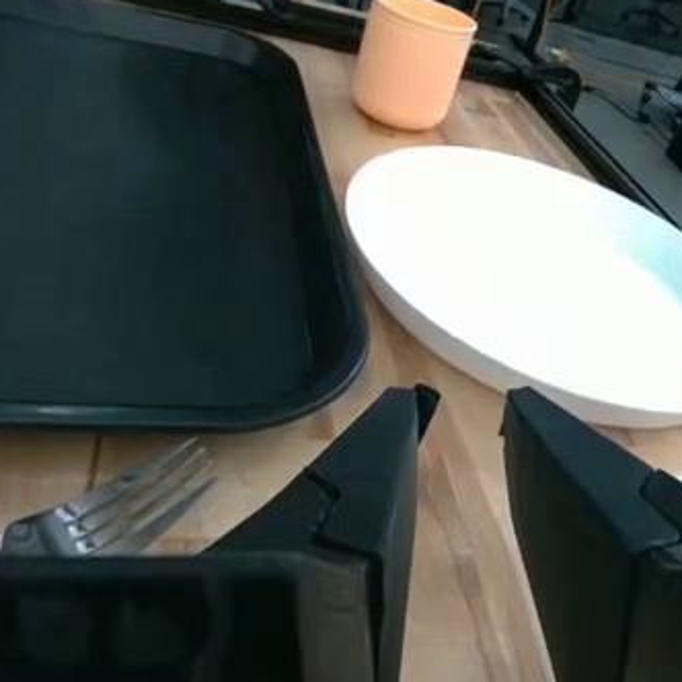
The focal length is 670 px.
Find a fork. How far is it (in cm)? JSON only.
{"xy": [109, 508], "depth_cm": 21.6}
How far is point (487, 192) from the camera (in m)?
0.481
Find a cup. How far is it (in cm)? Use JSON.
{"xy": [415, 60], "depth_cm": 51.8}
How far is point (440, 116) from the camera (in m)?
0.570
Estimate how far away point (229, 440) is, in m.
0.260
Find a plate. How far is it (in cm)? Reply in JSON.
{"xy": [557, 280], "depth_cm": 43.5}
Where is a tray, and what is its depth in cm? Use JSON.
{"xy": [25, 187], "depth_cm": 35.1}
